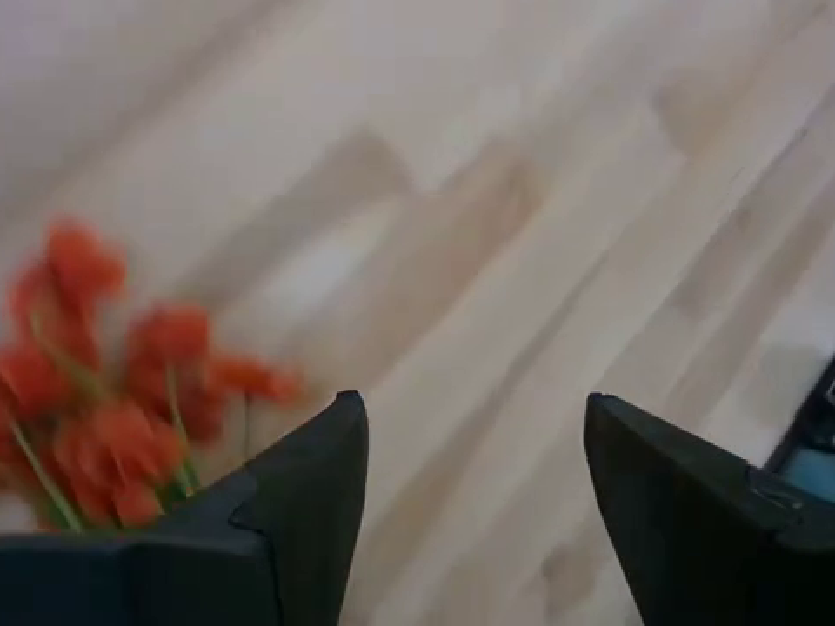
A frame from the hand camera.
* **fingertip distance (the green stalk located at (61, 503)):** 15 centimetres
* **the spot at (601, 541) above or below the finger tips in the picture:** below
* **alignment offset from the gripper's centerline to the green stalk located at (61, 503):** 13 centimetres to the left / 6 centimetres down
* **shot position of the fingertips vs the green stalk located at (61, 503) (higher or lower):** higher
